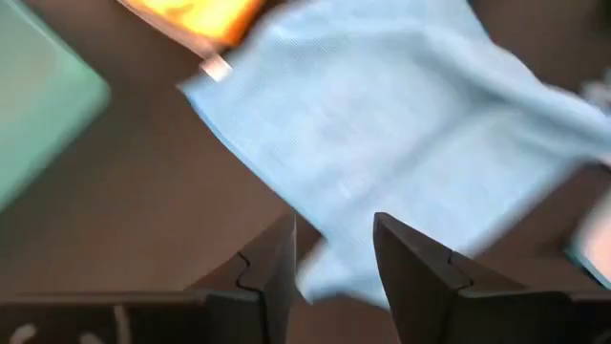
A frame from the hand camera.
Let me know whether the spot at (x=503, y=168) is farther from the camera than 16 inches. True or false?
False
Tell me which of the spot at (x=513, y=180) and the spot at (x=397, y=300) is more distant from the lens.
spot at (x=513, y=180)
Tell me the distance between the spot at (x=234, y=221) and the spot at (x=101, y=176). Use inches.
5.3
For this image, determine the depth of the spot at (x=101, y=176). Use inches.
11.4
